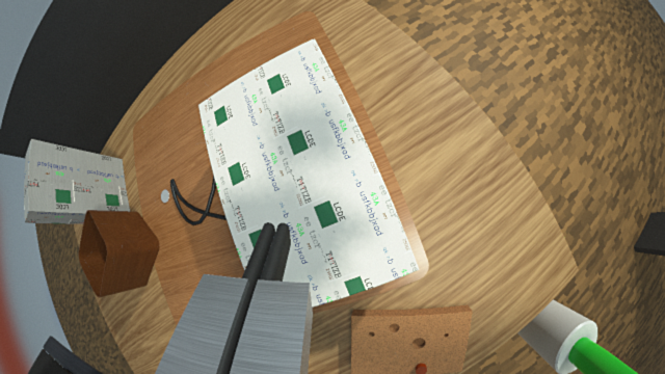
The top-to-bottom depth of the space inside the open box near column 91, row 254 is 10.3 centimetres.
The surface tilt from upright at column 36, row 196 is 0 degrees.
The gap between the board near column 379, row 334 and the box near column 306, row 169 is 4.3 centimetres.
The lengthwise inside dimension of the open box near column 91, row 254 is 11.1 centimetres.
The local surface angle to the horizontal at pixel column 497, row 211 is 0 degrees.
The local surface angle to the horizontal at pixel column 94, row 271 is 90 degrees.
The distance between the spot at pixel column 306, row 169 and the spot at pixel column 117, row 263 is 32.0 centimetres.
